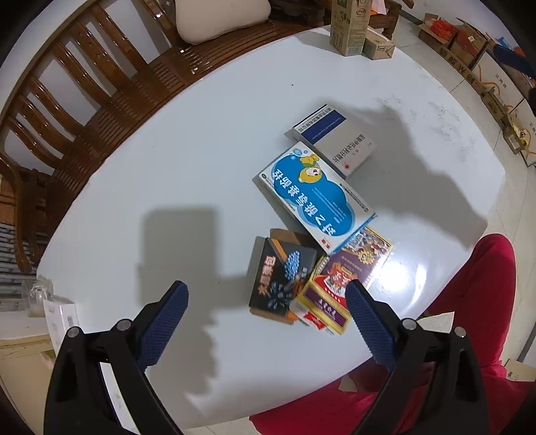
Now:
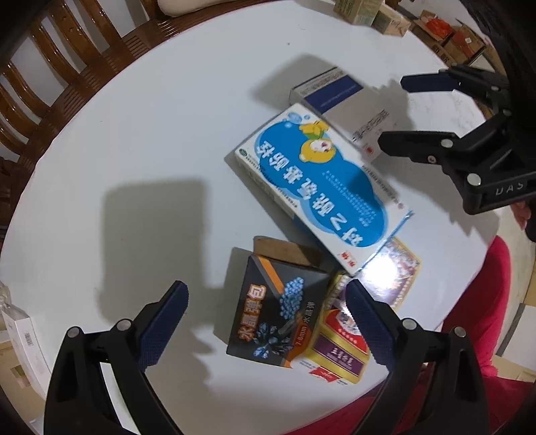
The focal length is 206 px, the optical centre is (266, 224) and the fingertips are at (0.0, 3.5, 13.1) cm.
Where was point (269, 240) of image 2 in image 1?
[279, 230]
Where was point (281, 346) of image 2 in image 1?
[286, 299]
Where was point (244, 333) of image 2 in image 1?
[261, 289]
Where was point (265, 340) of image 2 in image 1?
[275, 295]
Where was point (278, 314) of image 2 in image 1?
[284, 275]
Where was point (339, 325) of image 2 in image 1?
[325, 286]
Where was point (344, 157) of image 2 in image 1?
[327, 178]
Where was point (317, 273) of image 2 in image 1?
[308, 248]
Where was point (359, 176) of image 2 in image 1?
[336, 190]
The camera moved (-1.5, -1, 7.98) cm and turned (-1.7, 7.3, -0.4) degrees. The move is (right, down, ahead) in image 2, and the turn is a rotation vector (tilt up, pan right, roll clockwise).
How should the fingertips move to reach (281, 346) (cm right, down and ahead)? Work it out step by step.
In image 1: (286, 299)
Lens distortion: too large to triangulate
Estimated depth ≈ 11.4 cm
Right of the camera ≈ 1.0 cm
Down from the camera ≈ 7.7 cm
Offset = (right, down, depth) - fingertips = (1.0, 7.7, 11.4) - (0.0, 3.5, 13.1) = (1.0, 4.2, -1.7) cm
Between the fingers? no
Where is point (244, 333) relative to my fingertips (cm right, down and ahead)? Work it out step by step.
In image 1: (261, 289)
Lens distortion: too large to triangulate
Estimated depth ≈ 11.6 cm
Right of the camera ≈ -1.4 cm
Down from the camera ≈ 6.8 cm
Offset = (right, down, depth) - fingertips = (-1.4, 6.8, 11.6) - (0.0, 3.5, 13.1) = (-1.4, 3.3, -1.5) cm
Between the fingers? no
